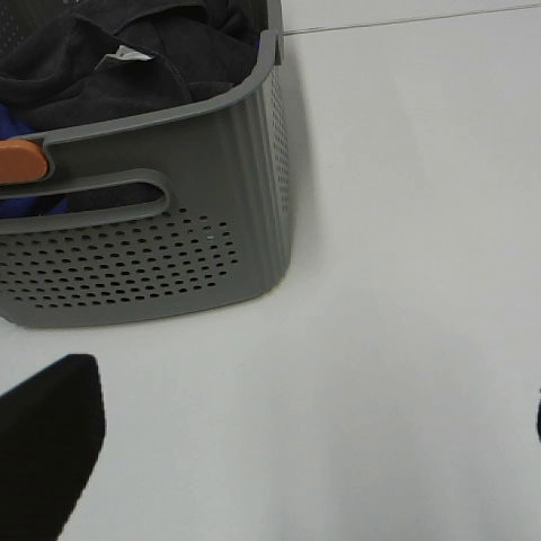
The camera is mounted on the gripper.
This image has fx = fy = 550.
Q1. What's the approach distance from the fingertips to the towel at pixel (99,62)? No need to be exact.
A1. Something like 36 cm.

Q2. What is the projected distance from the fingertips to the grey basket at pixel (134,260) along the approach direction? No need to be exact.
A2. 24 cm in the pointing direction.

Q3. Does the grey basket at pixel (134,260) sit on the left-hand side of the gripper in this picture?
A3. Yes

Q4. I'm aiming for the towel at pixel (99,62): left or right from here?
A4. From what I can see, left.

